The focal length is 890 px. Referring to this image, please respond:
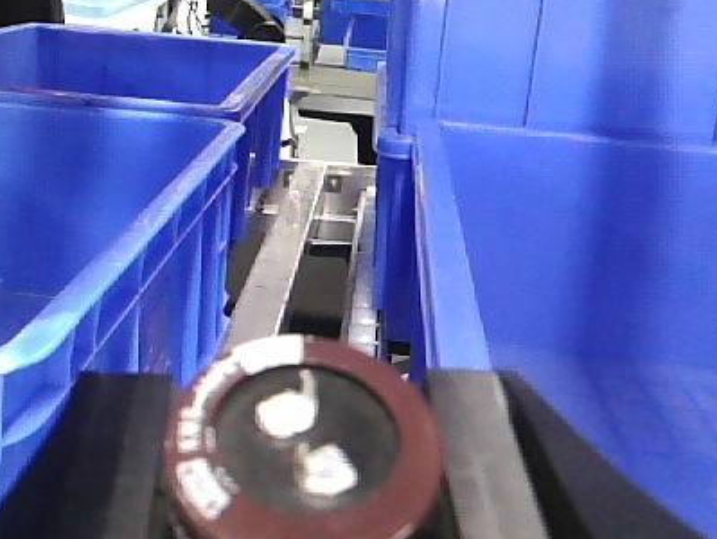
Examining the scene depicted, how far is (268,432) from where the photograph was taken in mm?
93

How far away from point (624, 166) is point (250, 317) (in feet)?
0.921

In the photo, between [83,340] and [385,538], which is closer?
[385,538]

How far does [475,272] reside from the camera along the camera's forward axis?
0.648m

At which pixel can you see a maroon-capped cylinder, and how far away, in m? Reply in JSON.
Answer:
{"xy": [304, 460], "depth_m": 0.092}

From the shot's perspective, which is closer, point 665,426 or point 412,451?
point 412,451

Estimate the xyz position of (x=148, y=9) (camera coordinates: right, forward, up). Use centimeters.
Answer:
(-42.4, 174.5, 52.7)

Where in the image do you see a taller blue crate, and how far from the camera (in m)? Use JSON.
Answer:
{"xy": [655, 295], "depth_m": 0.642}

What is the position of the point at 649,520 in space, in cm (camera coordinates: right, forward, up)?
(2.5, 8.3, -2.2)

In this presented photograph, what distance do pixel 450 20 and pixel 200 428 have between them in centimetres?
56.1

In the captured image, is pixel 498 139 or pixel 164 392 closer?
pixel 164 392

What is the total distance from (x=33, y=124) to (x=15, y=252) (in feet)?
0.345

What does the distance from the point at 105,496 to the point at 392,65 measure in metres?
0.606

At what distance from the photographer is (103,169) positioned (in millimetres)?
648

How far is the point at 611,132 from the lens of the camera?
2.076ft

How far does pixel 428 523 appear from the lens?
8.9 cm

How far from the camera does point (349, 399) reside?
9.7 cm

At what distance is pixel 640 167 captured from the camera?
24.25 inches

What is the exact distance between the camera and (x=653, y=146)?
61.3 centimetres
